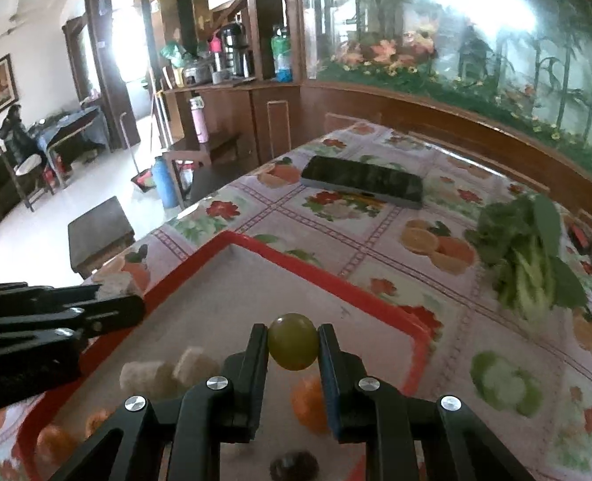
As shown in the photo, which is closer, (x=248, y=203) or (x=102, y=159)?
(x=248, y=203)

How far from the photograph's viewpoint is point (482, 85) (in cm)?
76.1

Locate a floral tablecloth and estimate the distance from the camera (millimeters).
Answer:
(512,365), 153 millimeters

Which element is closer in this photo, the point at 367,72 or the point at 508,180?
the point at 508,180

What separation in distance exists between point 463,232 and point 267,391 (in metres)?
0.270

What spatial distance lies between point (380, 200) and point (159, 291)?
0.265 metres

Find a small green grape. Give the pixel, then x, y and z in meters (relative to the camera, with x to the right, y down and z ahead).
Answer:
(294, 341), at (-0.001, 0.041, 0.105)

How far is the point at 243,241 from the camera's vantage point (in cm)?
24.0

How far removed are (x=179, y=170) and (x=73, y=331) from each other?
59.92 inches

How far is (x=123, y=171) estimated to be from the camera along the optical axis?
89.57 inches

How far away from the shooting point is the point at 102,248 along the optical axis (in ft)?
2.293

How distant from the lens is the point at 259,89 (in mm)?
1169

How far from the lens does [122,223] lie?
2.572 ft

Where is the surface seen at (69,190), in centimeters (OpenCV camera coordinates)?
(-249.7, -62.3, 220.2)

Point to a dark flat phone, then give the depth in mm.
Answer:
[362, 180], 343 mm

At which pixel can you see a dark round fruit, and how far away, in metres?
(294, 469), 0.107 metres

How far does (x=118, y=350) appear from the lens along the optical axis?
174 millimetres

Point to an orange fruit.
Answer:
(311, 403)

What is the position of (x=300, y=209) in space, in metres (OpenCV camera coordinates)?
(0.005, -0.036, 0.314)

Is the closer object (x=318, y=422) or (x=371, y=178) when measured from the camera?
(x=318, y=422)

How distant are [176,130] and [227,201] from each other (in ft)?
6.008

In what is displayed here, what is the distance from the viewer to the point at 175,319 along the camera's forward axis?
0.204 metres
